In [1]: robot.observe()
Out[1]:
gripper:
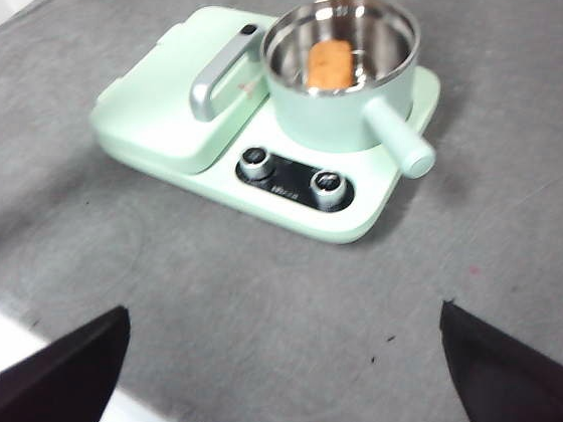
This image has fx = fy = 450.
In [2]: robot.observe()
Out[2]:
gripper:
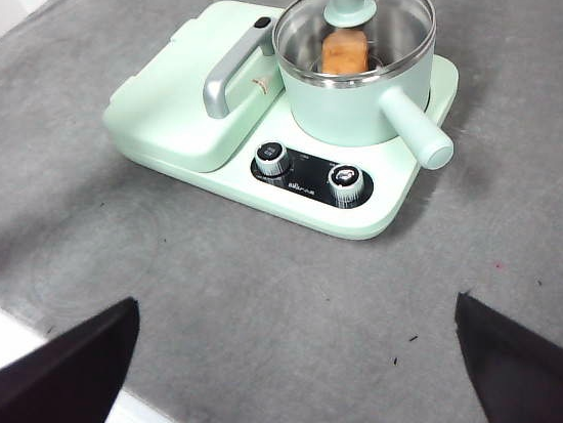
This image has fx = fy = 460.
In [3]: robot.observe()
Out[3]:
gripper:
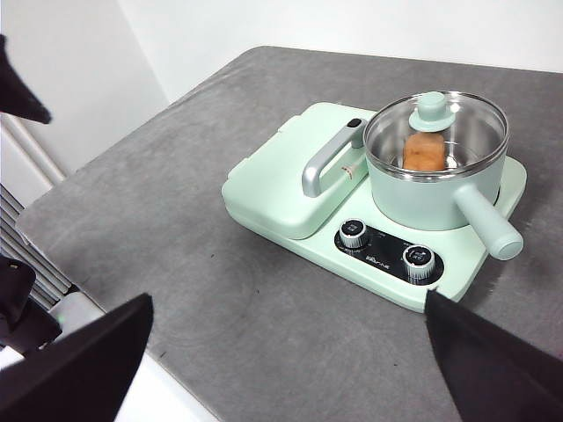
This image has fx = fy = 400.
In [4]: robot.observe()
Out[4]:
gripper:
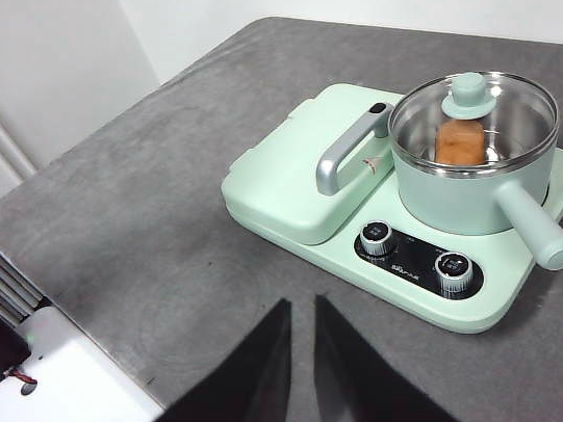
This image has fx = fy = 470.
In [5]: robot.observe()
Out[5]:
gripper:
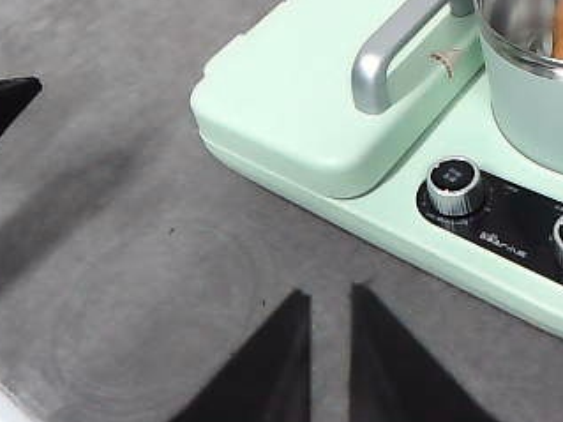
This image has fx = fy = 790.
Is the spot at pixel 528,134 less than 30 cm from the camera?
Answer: No
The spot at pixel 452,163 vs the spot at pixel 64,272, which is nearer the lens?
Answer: The spot at pixel 452,163
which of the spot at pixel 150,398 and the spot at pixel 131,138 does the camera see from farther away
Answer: The spot at pixel 131,138
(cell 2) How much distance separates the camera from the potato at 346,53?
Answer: 43.3 cm
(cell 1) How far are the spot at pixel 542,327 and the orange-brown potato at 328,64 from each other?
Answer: 30.8 cm
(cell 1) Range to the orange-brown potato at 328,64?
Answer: 43.9 cm
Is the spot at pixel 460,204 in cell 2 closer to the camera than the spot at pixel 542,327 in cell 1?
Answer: No
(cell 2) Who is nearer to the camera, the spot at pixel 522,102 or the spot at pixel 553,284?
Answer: The spot at pixel 553,284
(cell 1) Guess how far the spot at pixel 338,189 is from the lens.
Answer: 43.0 cm
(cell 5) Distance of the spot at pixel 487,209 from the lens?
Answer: 47.4 cm
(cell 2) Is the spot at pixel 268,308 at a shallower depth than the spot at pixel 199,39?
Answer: Yes
